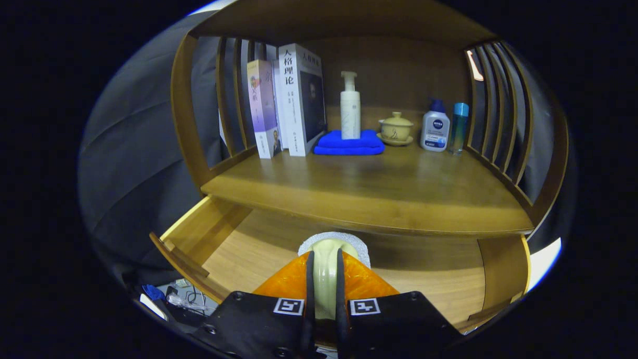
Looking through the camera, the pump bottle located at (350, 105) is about 321 mm away.
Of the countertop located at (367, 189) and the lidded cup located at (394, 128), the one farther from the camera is the lidded cup.
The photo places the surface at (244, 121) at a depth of 325 mm.
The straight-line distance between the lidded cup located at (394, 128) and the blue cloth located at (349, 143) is 113 mm.
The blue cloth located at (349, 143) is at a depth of 313 mm.
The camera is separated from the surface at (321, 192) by 213 mm.
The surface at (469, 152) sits 305 mm from the camera.
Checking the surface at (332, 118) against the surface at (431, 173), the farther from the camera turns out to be the surface at (332, 118).
